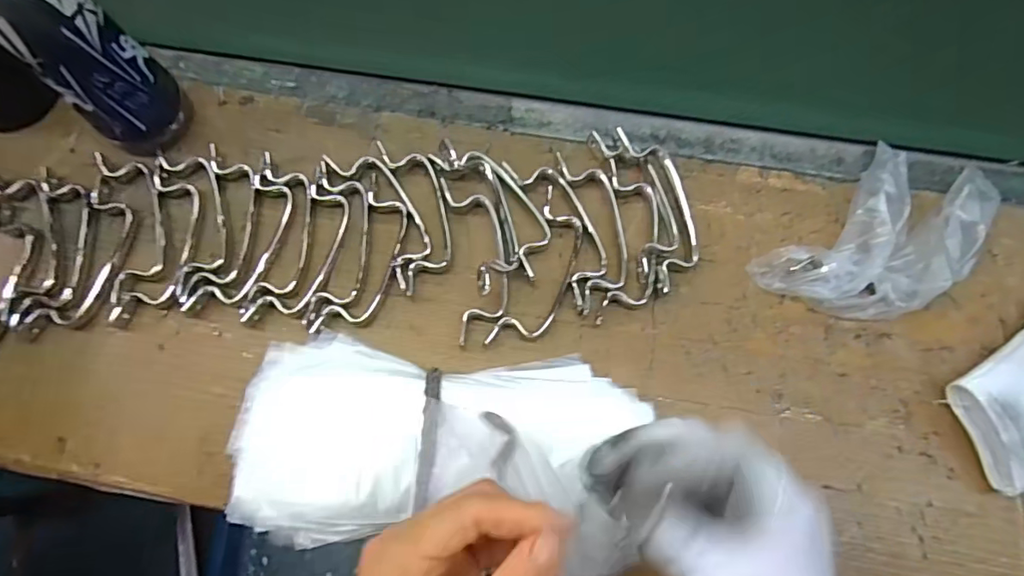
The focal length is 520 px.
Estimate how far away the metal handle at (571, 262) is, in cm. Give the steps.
Edge pixels: (552, 185), (485, 346)
Physical size: about 12.7 cm
Size in pixels = sqrt((552 - 485)^2 + (346 - 185)^2) = 174 px
Distance = focal length * physical size / size in pixels = 520 * 12.7 / 174 = 38.0 cm
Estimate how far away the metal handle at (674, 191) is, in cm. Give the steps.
Edge pixels: (621, 126), (666, 293)
Physical size: about 13.0 cm
Size in pixels = sqrt((666 - 621)^2 + (293 - 126)^2) = 173 px
Distance = focal length * physical size / size in pixels = 520 * 13.0 / 173 = 39.1 cm
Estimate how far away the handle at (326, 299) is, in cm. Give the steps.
Edge pixels: (378, 180), (307, 328)
Physical size: about 12.2 cm
Size in pixels = sqrt((378 - 307)^2 + (328 - 180)^2) = 164 px
Distance = focal length * physical size / size in pixels = 520 * 12.2 / 164 = 38.7 cm
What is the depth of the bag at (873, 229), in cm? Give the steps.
Edge pixels: (820, 311), (976, 166)
Physical size: about 15.6 cm
Size in pixels = sqrt((976 - 820)^2 + (311 - 166)^2) = 213 px
Distance = focal length * physical size / size in pixels = 520 * 15.6 / 213 = 38.1 cm
